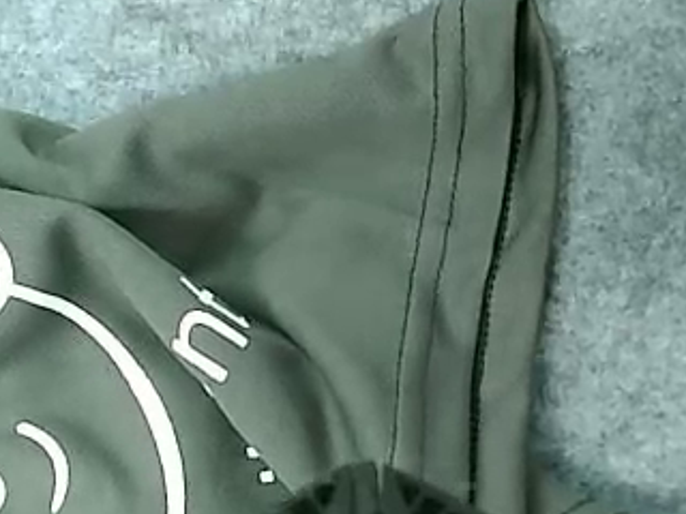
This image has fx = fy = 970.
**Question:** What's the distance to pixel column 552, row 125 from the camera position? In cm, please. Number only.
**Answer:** 21.7

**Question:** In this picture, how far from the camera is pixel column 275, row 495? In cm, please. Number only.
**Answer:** 21.5

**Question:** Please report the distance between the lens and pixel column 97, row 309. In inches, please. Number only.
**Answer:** 8.4

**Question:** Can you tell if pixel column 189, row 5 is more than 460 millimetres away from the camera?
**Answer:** no

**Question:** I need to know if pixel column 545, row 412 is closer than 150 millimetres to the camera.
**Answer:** no

